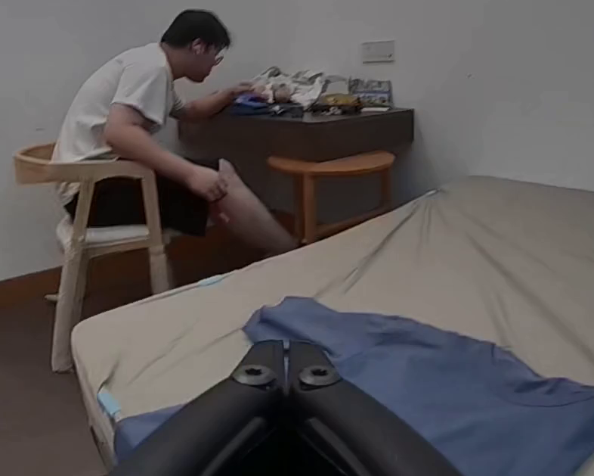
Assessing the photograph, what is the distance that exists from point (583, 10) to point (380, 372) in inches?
53.16

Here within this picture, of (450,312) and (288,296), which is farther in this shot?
(288,296)

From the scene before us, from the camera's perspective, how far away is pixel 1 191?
152.1cm

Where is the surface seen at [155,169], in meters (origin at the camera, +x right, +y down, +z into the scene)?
(-0.406, -0.186, 1.175)

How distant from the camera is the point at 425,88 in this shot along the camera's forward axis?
5.382 feet

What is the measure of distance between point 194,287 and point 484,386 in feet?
1.879

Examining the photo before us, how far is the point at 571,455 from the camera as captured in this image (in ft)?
1.233

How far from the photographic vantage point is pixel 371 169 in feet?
4.420

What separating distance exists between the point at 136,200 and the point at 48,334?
717mm

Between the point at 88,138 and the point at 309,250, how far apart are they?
759 millimetres

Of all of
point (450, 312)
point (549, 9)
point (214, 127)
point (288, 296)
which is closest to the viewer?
point (450, 312)

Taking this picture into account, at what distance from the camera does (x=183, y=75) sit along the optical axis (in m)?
1.444

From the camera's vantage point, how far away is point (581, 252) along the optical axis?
87.1 centimetres

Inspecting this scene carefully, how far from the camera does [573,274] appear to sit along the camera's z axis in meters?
0.787

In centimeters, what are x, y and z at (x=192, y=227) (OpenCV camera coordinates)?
(-33.9, -2.9, 137.4)

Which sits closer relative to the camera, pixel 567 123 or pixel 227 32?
pixel 567 123

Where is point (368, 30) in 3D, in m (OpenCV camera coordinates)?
(0.327, -0.916, 1.747)

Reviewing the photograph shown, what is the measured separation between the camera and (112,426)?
49.7cm

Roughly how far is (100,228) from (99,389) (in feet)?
2.699

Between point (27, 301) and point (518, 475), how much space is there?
1930 mm

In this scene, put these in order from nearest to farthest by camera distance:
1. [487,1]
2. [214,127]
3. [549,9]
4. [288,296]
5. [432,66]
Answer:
[288,296] < [549,9] < [487,1] < [432,66] < [214,127]

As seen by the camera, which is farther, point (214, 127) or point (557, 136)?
point (214, 127)

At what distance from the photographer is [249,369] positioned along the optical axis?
97 millimetres
